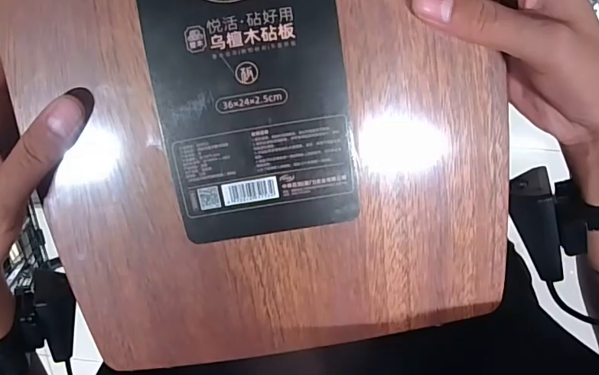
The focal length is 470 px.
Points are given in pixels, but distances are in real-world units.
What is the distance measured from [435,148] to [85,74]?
16.8cm

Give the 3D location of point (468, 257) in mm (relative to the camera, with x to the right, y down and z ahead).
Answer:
(91, 37, 240)

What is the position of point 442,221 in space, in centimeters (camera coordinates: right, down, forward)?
(7.3, 1.7, 23.2)

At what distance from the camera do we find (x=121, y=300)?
236mm

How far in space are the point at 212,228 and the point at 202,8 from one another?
0.103 m

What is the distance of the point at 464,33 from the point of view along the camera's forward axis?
0.187 metres

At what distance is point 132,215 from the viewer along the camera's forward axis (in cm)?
22.0

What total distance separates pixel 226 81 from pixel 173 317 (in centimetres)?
12.8

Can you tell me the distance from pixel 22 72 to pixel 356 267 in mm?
193

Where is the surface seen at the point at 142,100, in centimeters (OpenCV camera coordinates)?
(-7.1, -4.0, 20.3)

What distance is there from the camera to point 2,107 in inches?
7.64

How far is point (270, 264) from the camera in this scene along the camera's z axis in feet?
0.767

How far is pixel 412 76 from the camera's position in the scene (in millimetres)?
208

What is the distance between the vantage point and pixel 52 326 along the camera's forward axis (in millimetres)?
288

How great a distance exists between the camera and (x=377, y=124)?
0.214 m

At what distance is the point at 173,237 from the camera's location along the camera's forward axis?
22.5 centimetres

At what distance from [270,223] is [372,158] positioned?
5.8 centimetres

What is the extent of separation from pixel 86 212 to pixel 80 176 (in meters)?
0.019
